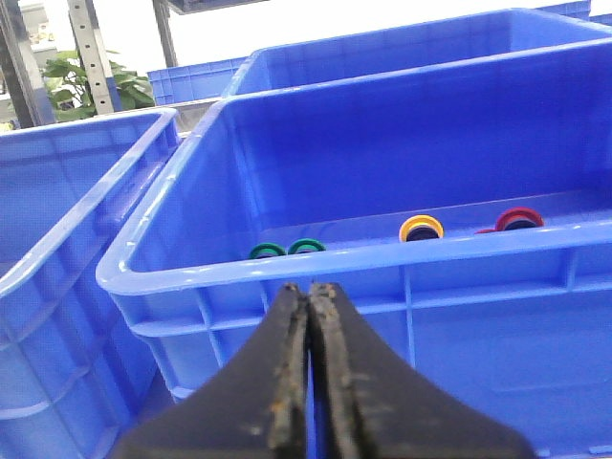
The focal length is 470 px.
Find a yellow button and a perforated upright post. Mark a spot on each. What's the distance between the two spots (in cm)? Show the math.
Yellow button: at (421, 227), depth ≈ 41.9 cm
Perforated upright post: at (94, 54), depth ≈ 119.3 cm
Difference across the image ≈ 75.3 cm
Depth difference = 119.3 - 41.9 = 77.4 cm
Total distance = sqrt(difference across the image^2 + depth difference^2) = sqrt(75.3^2 + 77.4^2) = 108.0 cm
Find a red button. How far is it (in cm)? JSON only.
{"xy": [518, 216], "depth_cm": 40.7}
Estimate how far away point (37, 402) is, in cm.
25.7
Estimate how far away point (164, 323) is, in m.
0.223
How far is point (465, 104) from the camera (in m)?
0.478
